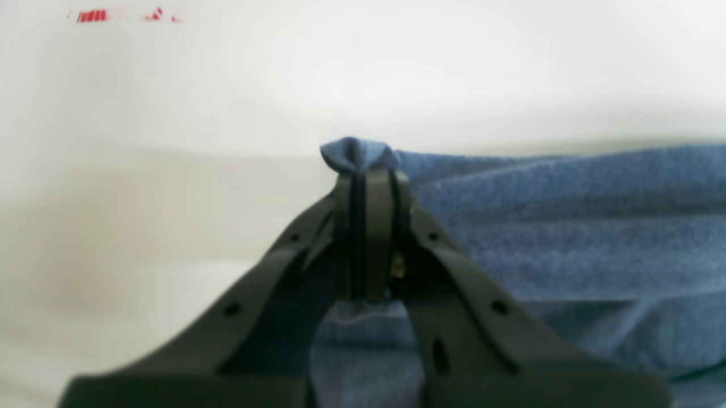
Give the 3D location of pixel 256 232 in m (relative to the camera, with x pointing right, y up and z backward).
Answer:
(-0.071, -0.016, -0.194)

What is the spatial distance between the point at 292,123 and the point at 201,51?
0.081 metres

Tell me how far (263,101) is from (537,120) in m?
0.172

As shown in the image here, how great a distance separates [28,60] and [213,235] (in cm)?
18.3

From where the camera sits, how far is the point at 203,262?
0.639 feet

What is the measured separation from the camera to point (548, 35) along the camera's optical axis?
0.621 feet

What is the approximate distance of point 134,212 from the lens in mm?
199

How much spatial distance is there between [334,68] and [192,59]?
0.096m

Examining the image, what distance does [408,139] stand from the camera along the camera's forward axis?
0.627ft

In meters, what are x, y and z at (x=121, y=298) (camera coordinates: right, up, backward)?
(-0.160, -0.059, -0.197)

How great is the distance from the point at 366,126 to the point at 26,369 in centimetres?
27.6

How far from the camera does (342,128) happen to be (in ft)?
0.637

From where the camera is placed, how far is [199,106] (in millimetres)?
201

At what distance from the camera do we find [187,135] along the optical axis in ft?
0.658

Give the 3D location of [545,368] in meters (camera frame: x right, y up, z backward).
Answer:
(0.027, -0.025, -0.048)

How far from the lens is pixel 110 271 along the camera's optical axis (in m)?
0.198

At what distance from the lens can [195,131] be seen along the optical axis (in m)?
0.200

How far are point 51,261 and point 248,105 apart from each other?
0.167 m
